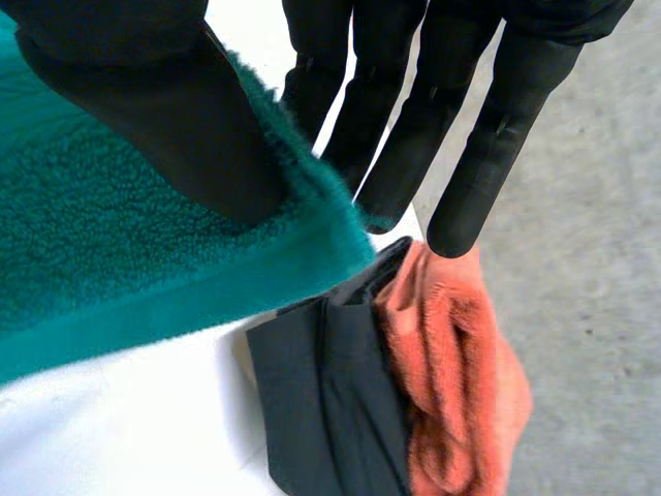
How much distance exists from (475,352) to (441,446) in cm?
8.1

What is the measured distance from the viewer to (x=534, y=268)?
0.613 meters

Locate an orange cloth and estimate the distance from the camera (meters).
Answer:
(454,382), 0.235 meters

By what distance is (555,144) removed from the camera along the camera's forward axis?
21.84 inches

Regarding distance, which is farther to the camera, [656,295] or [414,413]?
[656,295]

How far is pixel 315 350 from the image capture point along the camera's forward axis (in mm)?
283

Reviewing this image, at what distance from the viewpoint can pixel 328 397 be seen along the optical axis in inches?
10.69

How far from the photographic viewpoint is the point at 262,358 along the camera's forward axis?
27.2 cm

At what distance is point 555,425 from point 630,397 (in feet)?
0.406

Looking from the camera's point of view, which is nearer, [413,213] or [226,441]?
[226,441]

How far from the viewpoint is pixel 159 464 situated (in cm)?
27.7

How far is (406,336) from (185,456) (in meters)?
0.187

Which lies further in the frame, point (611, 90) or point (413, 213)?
point (413, 213)

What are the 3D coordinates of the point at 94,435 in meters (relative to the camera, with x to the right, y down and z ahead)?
(-0.144, 0.119, 0.250)

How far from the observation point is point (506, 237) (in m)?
0.624

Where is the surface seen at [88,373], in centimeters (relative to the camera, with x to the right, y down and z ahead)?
(-15.0, 8.1, 25.4)

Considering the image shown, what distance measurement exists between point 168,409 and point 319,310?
0.425 ft

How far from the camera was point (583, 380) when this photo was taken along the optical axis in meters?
0.618
